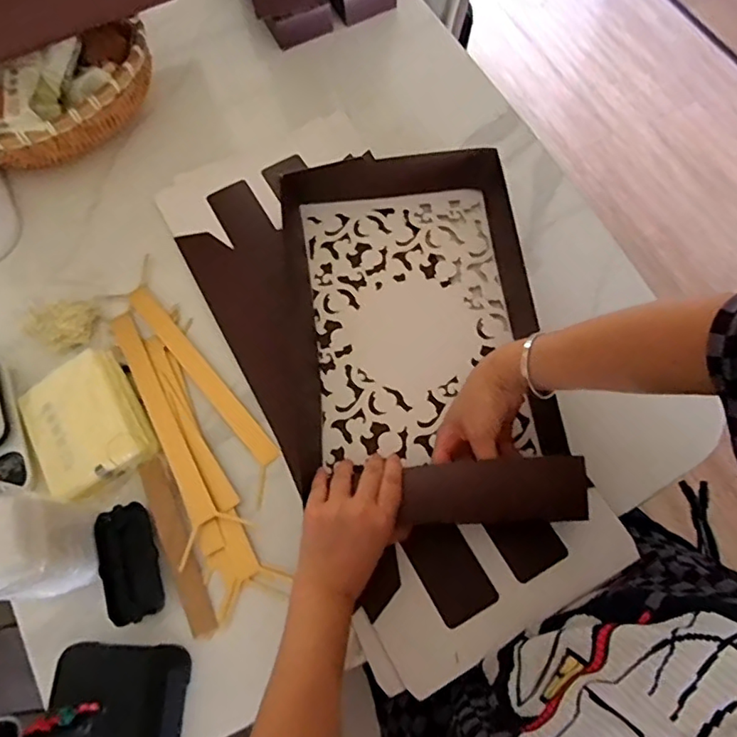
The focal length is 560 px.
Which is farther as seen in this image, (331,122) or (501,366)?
(331,122)

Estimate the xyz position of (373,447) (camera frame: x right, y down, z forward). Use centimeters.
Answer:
(0.6, 8.4, 59.1)

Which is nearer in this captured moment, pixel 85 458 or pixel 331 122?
pixel 85 458

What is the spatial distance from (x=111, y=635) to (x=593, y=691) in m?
0.42

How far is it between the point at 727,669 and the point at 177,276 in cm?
63.7

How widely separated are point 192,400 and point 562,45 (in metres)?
1.78

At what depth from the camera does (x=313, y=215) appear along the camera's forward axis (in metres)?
0.70

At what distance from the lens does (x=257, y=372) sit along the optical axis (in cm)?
62.9

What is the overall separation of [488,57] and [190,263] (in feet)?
4.86

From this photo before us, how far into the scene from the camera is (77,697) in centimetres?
50.6

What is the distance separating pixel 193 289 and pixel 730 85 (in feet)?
5.82

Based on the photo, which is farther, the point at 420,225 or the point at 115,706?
the point at 420,225

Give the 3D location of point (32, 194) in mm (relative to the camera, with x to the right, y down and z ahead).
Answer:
(-455, -235, 754)

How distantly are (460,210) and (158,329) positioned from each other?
0.39m

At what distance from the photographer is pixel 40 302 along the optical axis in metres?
0.68

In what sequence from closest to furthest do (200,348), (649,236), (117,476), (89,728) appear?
(89,728) < (117,476) < (200,348) < (649,236)

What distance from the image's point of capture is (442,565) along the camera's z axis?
0.54m

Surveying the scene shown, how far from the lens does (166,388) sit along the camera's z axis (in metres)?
0.62

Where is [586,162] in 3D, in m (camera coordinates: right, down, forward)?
(0.627, -0.593, 1.604)

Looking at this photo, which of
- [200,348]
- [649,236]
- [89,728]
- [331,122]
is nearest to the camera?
[89,728]

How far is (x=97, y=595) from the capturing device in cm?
54.1

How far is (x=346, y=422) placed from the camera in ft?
1.97

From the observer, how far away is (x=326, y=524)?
1.575ft
